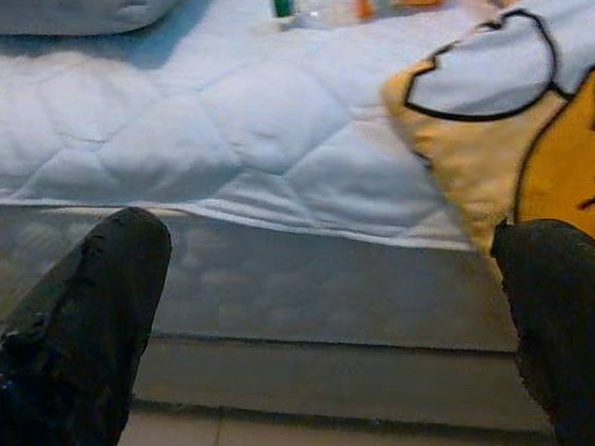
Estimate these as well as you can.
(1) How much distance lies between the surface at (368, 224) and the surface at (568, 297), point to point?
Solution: Just about 342 mm.
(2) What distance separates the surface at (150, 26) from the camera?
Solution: Roughly 532 mm from the viewpoint.
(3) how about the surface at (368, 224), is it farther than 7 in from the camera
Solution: yes
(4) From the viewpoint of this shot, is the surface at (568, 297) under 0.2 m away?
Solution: yes
